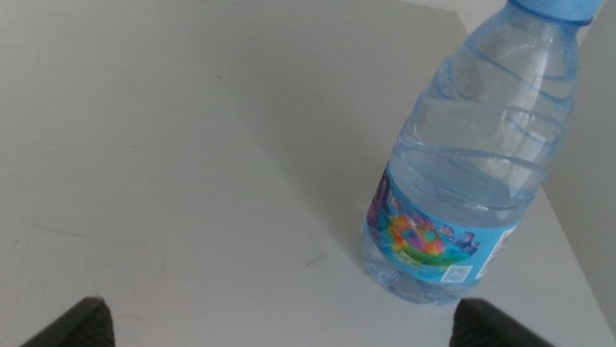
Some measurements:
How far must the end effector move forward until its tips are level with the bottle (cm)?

11.9

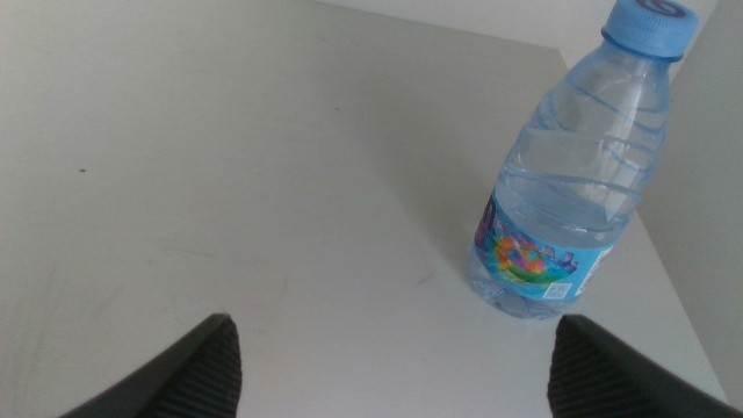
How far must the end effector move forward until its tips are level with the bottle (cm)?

12.1

